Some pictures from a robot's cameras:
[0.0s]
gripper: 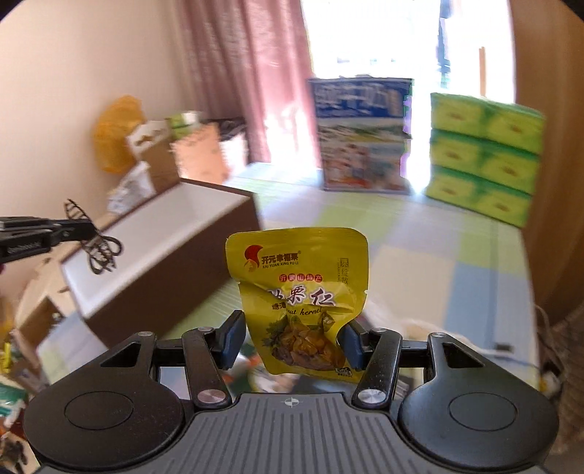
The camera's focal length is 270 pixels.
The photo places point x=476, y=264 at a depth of 402 millimetres.
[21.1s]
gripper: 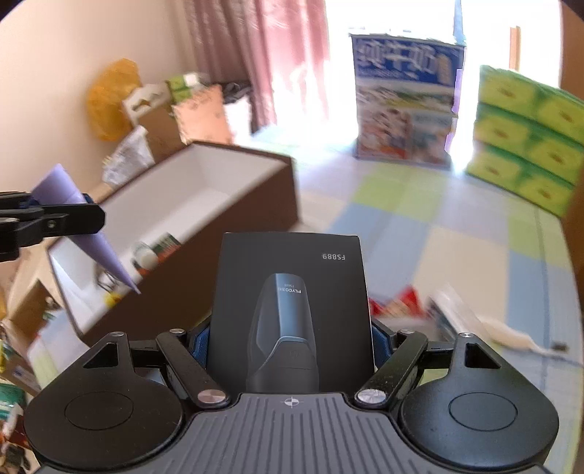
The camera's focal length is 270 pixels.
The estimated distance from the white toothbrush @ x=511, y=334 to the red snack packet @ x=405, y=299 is 150 millimetres.
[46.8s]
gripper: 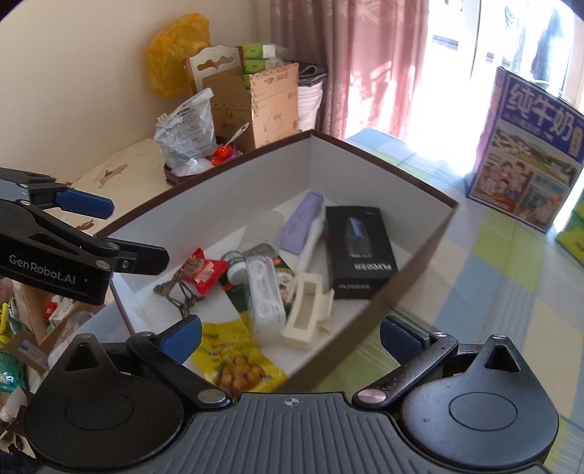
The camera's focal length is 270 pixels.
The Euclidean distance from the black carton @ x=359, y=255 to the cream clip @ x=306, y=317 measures 96 millimetres.
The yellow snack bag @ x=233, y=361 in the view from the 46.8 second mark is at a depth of 259 millimetres.
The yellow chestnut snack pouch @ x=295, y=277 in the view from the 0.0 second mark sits 117 millimetres from the camera.
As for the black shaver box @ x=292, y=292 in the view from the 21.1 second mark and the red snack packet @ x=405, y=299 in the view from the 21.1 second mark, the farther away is the red snack packet.
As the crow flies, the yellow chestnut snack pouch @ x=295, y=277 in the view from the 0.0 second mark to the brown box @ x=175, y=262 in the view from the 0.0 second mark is 303 millimetres.
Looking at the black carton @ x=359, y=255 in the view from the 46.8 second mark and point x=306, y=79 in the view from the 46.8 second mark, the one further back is point x=306, y=79 in the view from the 46.8 second mark.
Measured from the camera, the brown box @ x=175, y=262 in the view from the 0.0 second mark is 369 millimetres away.
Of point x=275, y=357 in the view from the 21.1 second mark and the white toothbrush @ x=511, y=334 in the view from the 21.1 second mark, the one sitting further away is the white toothbrush @ x=511, y=334 in the view from the 21.1 second mark.
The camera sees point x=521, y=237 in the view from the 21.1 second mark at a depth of 350 millimetres.
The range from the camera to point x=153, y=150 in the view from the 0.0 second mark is 1198 millimetres.
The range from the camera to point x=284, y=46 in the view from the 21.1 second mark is 1254 millimetres.
